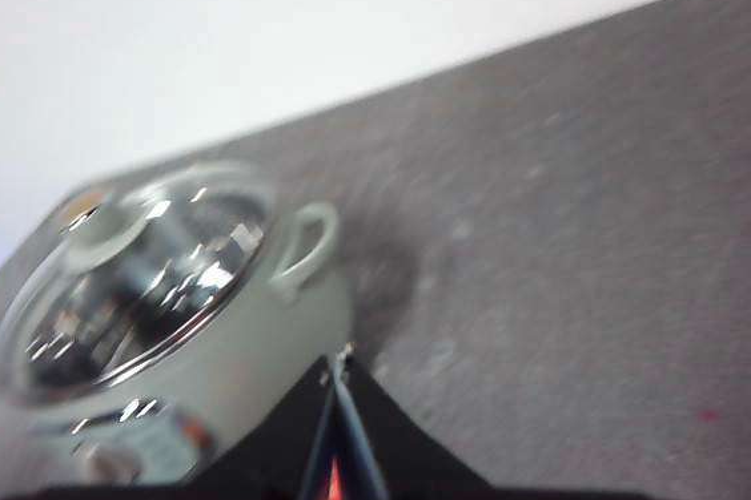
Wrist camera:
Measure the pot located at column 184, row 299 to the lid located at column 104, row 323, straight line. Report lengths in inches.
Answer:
Roughly 2.7 inches.
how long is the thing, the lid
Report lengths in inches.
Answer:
Roughly 8.5 inches.
